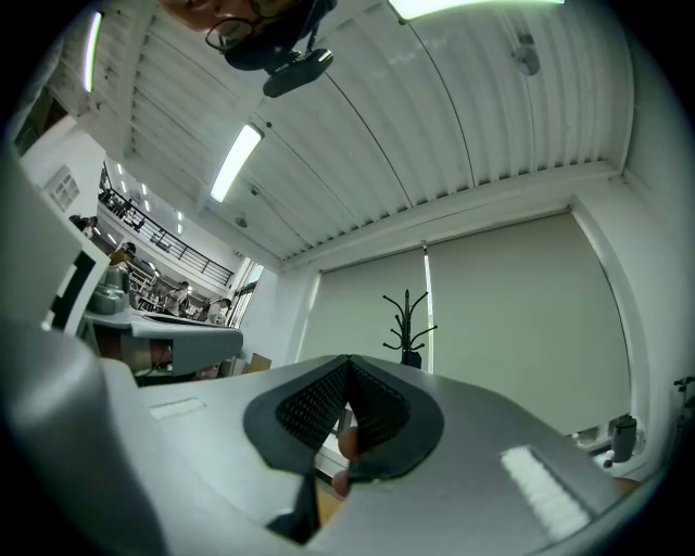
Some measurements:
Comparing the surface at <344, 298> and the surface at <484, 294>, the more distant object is the surface at <344, 298>.
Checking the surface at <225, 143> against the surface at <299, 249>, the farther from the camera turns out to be the surface at <299, 249>.
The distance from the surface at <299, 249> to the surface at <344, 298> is 132 cm.
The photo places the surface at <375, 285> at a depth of 189 cm.
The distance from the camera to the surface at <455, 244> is 151 cm.
